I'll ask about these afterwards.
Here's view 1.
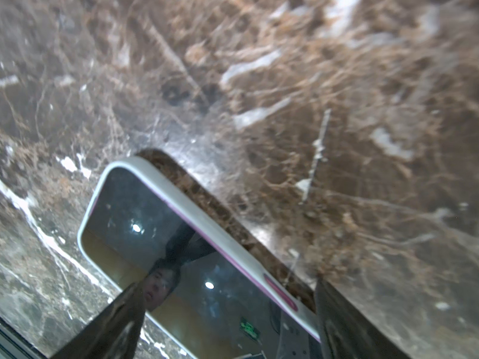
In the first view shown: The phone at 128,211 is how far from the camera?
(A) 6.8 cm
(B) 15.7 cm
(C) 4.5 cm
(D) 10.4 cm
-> (D) 10.4 cm
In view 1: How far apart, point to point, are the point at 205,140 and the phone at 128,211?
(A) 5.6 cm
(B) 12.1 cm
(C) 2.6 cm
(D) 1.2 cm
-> (A) 5.6 cm
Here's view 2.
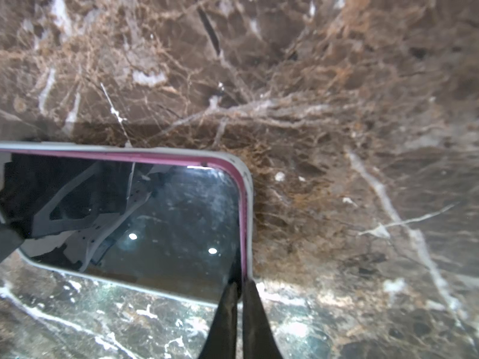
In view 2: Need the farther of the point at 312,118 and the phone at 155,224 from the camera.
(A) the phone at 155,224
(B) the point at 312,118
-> (A) the phone at 155,224
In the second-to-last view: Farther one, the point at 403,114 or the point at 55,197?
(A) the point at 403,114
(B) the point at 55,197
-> (B) the point at 55,197
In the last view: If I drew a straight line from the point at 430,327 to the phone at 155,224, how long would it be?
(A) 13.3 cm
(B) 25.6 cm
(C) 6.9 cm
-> (A) 13.3 cm
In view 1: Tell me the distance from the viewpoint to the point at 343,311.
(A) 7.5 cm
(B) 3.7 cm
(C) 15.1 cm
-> (A) 7.5 cm
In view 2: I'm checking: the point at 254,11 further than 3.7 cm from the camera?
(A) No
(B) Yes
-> (B) Yes
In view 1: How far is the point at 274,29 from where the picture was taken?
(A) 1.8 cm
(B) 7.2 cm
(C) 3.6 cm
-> (B) 7.2 cm
